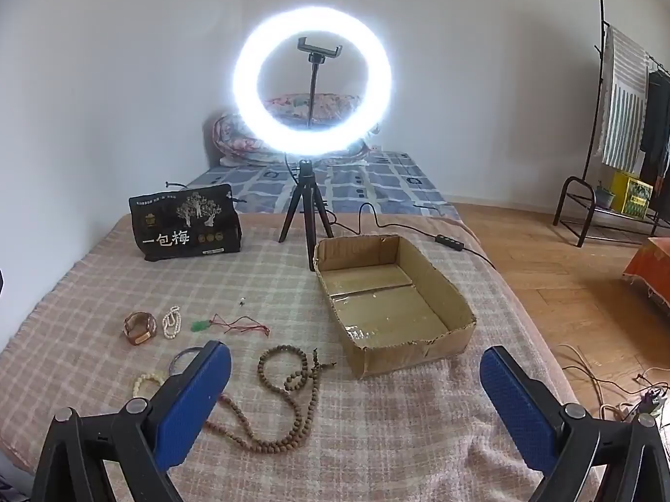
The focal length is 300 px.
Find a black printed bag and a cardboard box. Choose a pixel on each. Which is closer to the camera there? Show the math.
Black printed bag: at (180, 223), depth ≈ 54.2 cm
Cardboard box: at (398, 312), depth ≈ 45.8 cm
Comparison: 45.8 < 54.2
Answer: cardboard box
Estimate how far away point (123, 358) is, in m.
0.325
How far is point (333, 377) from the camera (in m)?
0.350
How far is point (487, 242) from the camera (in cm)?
145.3
